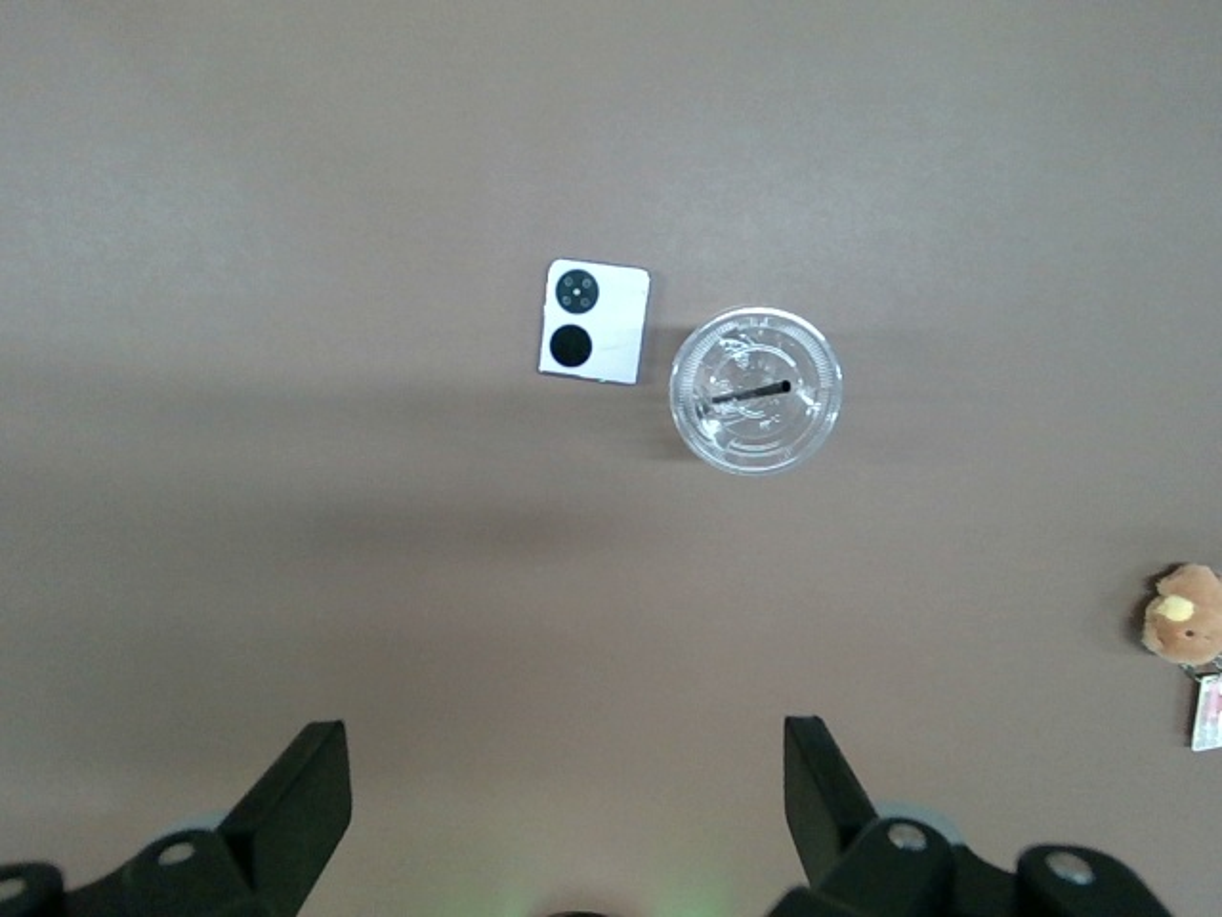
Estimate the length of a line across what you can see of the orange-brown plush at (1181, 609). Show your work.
Real size ≈ 7.4 cm
Edge pixels: (1181, 568), (1181, 663)
Size in pixels = 663 - 568 = 95 px
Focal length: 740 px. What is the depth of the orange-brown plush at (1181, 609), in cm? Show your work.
Distance = focal length * real size / size in pixels = 740 * 7.4 / 95 = 57.6 cm
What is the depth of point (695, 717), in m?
0.623
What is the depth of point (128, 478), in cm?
60.0
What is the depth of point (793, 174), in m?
0.524
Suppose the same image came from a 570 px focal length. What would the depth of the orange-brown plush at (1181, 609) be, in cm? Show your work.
Distance = focal length * real size / size in pixels = 570 * 7.4 / 95 = 44.4 cm
